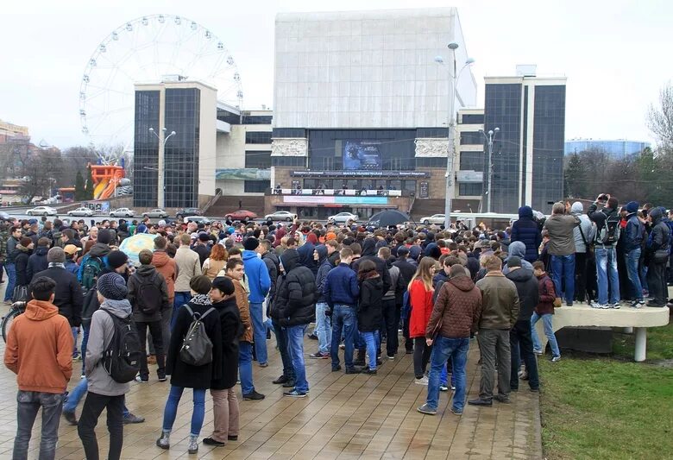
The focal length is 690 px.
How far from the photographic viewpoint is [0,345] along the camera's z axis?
478 inches

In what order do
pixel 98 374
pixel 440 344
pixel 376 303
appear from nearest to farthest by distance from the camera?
pixel 98 374, pixel 440 344, pixel 376 303

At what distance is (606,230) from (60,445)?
370 inches

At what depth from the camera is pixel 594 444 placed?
8.28 m

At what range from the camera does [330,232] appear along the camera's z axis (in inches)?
540

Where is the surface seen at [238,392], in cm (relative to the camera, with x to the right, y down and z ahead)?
(-135, 224, 953)

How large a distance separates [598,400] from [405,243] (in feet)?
17.5

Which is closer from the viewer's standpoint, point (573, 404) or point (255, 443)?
point (255, 443)

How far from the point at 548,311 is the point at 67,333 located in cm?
807

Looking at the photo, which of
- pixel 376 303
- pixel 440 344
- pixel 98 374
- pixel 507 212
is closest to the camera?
pixel 98 374

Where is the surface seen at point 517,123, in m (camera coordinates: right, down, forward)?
(19.99, -11.74, 76.38)

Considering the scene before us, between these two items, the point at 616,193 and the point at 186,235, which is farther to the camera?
the point at 616,193

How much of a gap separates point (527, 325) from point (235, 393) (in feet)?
13.8

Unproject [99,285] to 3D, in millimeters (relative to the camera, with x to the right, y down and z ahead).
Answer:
(-2295, 535, 6691)

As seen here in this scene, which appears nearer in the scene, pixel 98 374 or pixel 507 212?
pixel 98 374

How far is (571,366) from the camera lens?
12414 mm

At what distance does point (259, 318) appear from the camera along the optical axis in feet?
33.4

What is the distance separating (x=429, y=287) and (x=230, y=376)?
12.5ft

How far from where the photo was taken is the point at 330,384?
33.2 feet

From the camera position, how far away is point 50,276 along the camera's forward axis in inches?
345

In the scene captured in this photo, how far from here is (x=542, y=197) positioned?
76875 mm

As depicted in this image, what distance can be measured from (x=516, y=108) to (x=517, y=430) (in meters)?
72.0

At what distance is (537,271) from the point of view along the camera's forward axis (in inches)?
438
